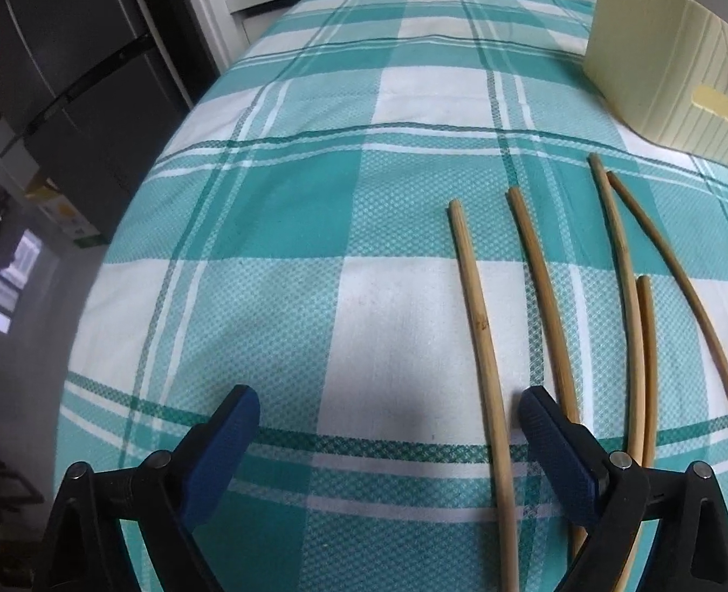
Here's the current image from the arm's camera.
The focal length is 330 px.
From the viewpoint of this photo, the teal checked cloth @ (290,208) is 16.1 cm away.
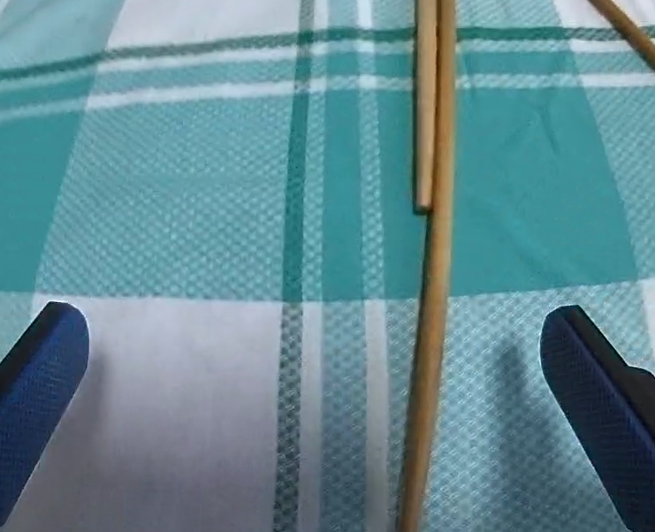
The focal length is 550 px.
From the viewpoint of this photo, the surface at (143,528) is 12.0 cm away.
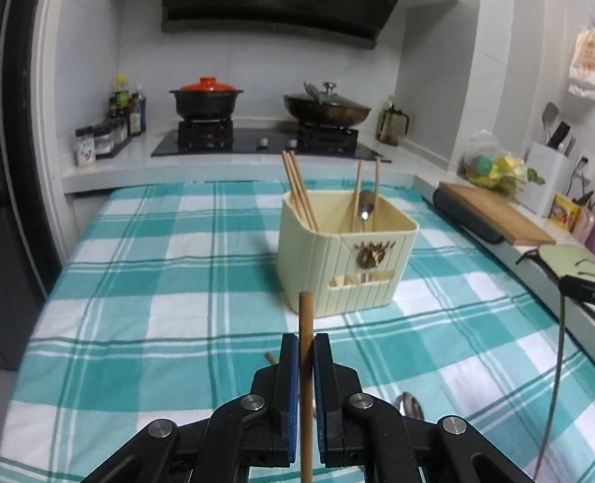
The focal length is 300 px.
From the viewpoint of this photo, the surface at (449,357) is 33.3 cm away.
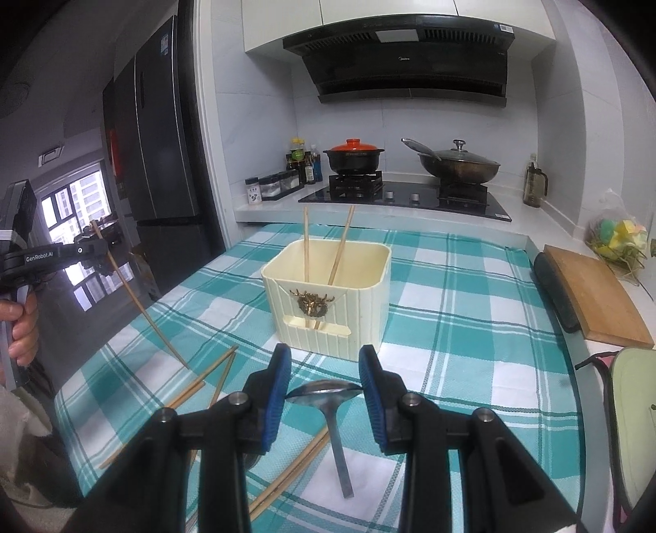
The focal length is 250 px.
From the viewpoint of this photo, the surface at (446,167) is 69.4 cm away.
